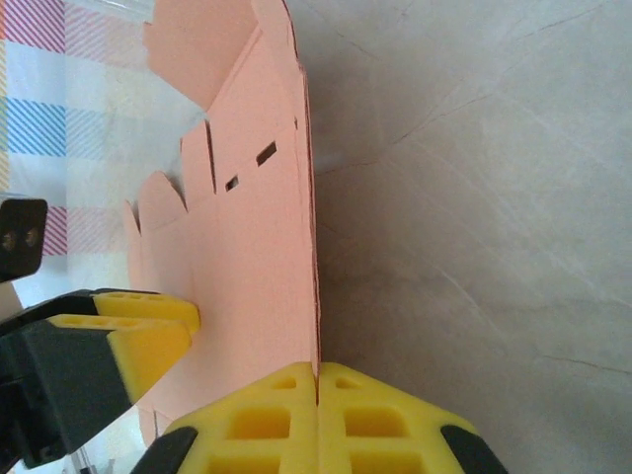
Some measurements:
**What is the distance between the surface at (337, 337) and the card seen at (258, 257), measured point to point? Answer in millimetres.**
53

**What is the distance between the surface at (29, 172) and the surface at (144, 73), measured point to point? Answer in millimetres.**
487

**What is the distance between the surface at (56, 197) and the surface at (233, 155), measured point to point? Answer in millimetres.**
641

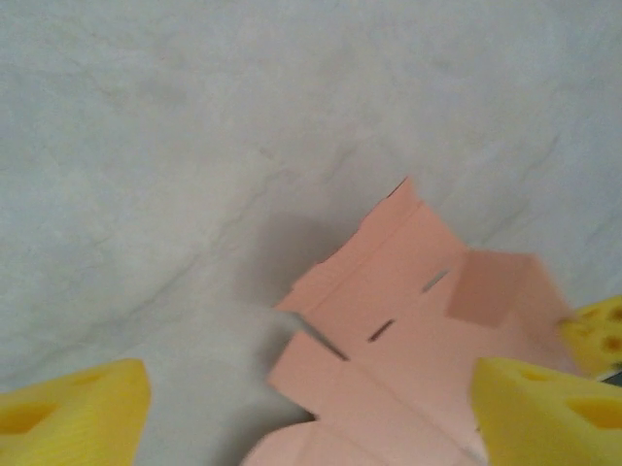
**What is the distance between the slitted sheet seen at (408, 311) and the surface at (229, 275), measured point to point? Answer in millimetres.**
111

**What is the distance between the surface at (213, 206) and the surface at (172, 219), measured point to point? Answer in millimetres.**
24

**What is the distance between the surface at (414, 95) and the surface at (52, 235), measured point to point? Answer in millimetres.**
265

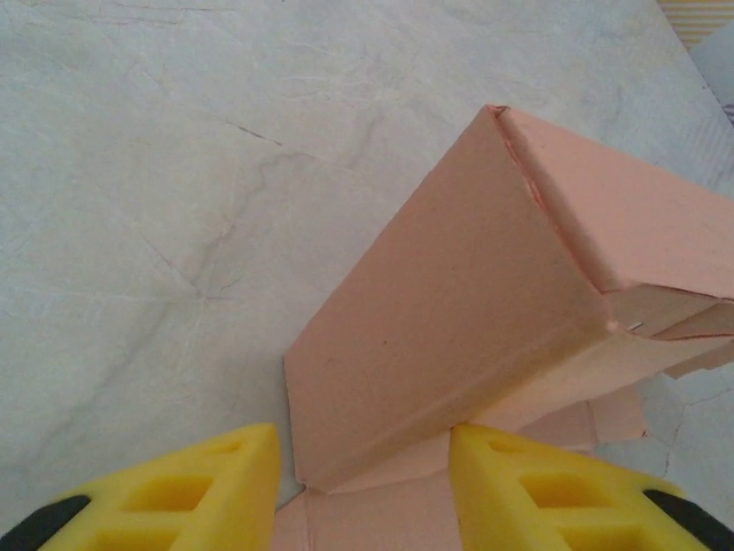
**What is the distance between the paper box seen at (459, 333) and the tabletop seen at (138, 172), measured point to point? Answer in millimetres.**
117

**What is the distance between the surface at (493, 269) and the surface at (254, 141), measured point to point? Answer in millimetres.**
125

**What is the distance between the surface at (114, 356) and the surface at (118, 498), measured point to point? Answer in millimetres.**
68

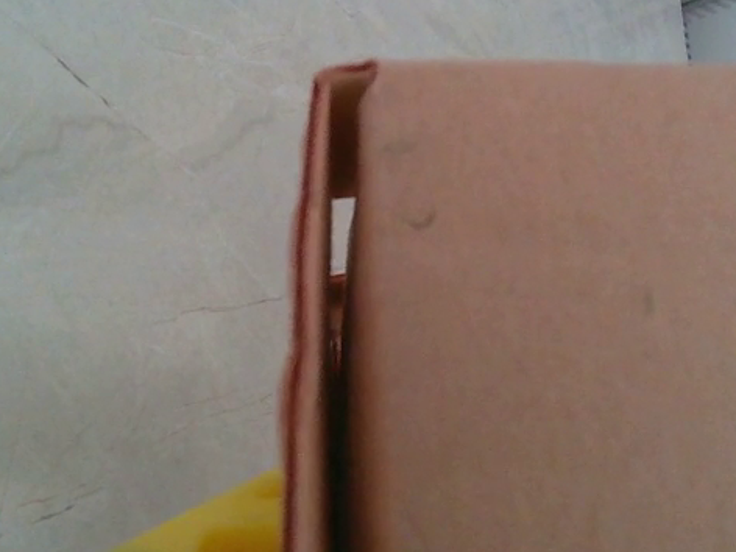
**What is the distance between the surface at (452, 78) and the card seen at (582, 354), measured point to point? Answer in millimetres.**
30

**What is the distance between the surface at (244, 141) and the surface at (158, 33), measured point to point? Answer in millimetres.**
42

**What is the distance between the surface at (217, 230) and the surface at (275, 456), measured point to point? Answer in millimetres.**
76

